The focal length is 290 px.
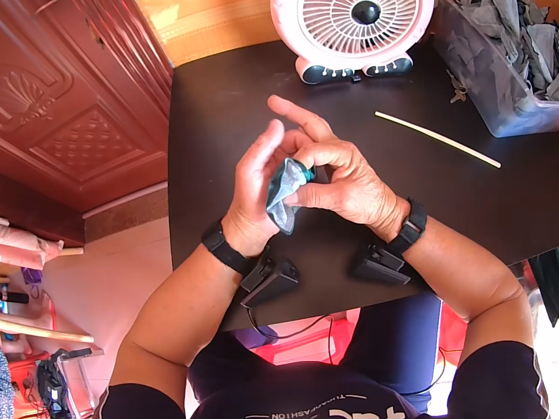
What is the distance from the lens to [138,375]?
0.23m

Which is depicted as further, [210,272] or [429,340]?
[429,340]

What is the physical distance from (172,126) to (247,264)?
288 mm

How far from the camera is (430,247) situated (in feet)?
0.89

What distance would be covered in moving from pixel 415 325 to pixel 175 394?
0.33m

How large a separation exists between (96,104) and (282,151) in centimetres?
75.5

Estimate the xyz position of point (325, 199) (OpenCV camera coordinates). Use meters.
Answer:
(0.042, -0.009, 0.260)

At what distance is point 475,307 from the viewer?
0.26 m

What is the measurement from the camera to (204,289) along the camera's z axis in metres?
0.28

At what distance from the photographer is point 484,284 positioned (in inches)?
9.87

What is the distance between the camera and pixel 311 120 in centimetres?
28.0

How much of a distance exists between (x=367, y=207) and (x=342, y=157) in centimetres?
5.4

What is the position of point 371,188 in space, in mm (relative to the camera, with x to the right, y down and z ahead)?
(89, -22, 265)

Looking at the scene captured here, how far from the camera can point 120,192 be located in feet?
4.01

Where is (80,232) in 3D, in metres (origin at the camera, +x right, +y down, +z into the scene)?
(-1.063, 0.088, 1.247)

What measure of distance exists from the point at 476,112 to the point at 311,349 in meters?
0.79

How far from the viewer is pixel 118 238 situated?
1.22 meters

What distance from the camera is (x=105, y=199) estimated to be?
4.044ft

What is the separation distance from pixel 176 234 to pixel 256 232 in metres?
0.16
